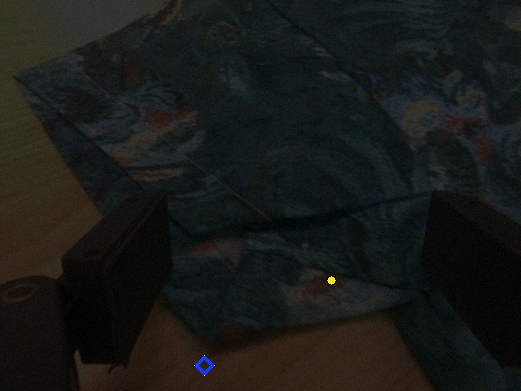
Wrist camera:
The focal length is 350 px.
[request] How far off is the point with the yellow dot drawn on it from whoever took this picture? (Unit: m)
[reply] 0.117 m
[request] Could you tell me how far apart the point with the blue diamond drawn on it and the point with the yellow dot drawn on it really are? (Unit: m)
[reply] 0.047 m
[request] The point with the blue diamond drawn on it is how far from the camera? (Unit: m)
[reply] 0.100 m
